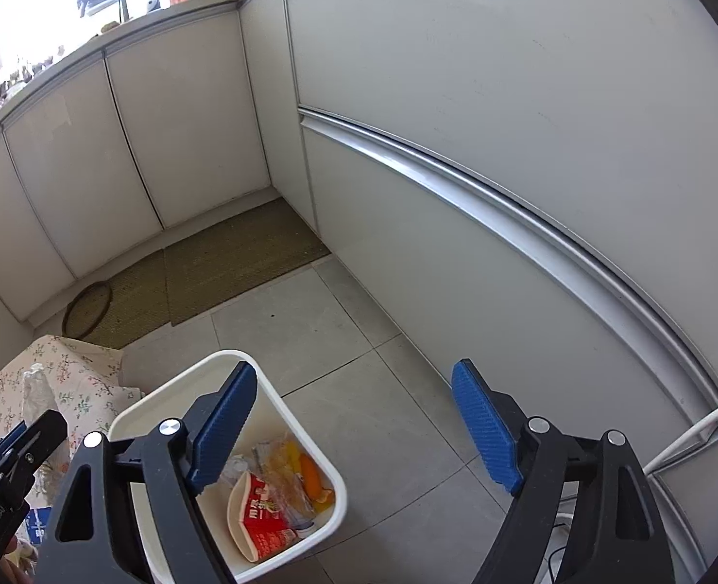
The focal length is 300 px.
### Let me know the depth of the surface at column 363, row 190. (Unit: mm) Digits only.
427

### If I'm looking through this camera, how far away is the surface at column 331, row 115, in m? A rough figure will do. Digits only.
0.40

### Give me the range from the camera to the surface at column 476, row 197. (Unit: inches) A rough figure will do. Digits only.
10

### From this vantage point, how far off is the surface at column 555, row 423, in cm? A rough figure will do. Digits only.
25

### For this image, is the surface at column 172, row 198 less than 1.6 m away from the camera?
yes

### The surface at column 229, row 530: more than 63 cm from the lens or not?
no

